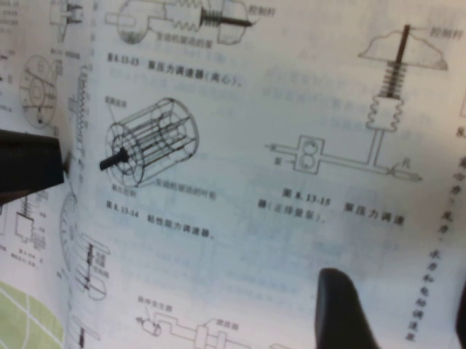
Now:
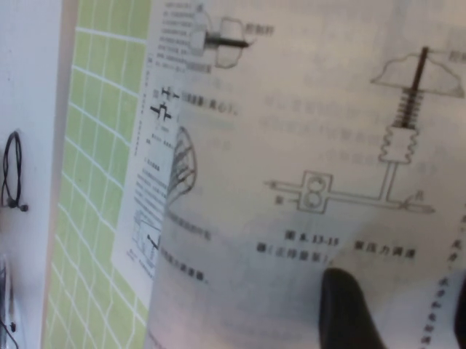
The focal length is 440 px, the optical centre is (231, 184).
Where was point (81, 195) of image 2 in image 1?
out of view
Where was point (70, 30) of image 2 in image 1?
out of view
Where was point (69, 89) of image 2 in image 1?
out of view
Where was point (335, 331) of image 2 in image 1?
on the gripper
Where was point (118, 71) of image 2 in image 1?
out of view
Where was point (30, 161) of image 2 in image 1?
out of view
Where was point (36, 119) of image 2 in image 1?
out of view
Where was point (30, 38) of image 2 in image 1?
out of view
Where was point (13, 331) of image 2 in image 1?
out of view
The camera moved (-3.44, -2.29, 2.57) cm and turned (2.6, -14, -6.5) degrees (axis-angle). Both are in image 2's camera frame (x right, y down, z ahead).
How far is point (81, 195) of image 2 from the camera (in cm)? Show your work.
Match in image 1: out of view, so can't triangulate
Depth: about 42.3 cm
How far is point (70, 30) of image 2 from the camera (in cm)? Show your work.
Match in image 1: out of view, so can't triangulate
Depth: about 45.5 cm
